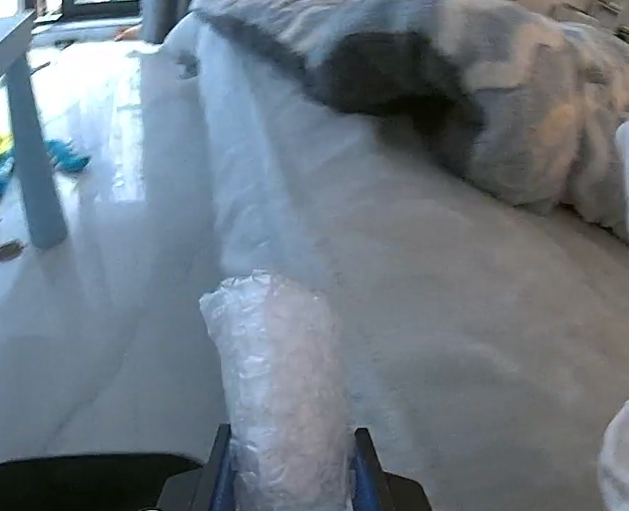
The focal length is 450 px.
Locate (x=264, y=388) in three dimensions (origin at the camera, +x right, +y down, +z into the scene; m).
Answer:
(-0.012, 0.032, 0.105)

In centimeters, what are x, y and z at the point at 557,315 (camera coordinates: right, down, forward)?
(14.9, 3.1, 24.2)

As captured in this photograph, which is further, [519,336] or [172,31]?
[172,31]

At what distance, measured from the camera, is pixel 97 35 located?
1688 mm

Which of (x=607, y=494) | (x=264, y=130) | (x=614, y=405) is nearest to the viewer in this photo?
(x=607, y=494)

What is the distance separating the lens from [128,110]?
1.205 m

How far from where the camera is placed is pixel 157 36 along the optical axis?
1.554 meters

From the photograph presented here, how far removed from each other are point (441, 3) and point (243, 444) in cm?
28.4

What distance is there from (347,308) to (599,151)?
0.883 feet

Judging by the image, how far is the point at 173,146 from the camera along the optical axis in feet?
3.578

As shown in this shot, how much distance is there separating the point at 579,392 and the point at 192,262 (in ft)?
2.353

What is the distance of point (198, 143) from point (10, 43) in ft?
2.257

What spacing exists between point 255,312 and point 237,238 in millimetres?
316

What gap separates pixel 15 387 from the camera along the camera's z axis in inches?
21.61

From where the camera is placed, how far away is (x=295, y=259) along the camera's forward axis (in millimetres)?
300

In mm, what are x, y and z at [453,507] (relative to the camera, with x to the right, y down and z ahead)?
(59, 100, 154)

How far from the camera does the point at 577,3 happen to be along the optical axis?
6.275 feet

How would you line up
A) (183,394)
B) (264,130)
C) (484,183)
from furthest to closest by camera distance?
1. (183,394)
2. (264,130)
3. (484,183)

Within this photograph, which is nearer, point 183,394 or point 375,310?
point 375,310

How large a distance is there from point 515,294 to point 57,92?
152.0cm

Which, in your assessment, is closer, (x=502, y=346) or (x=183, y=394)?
(x=502, y=346)

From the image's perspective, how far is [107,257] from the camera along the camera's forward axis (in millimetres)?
779

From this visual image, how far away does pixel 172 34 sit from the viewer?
1.119m
